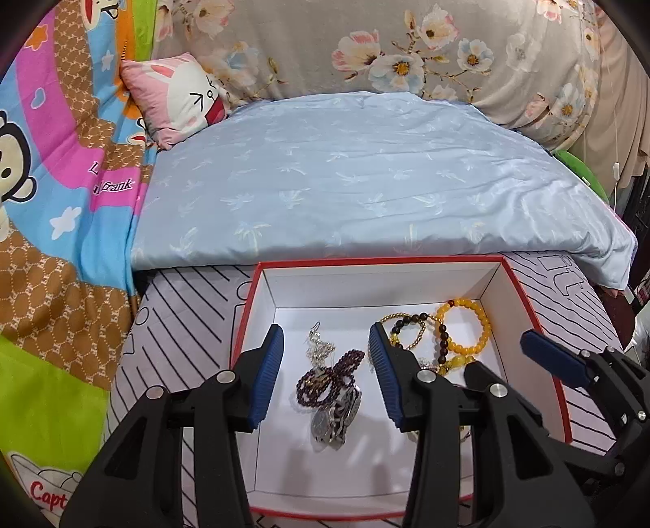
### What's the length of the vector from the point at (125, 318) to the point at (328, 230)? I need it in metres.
Somewhere around 0.285 m.

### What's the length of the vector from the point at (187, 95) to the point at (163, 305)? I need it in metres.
Somewhere around 0.676 m.

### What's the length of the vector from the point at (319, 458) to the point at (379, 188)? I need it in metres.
Somewhere around 0.324 m.

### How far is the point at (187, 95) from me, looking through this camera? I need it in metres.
Depth: 0.546 m.

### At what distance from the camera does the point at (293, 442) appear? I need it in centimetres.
I'd say 15.5 cm.

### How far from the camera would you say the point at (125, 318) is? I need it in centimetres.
I'd estimate 24.2 cm.

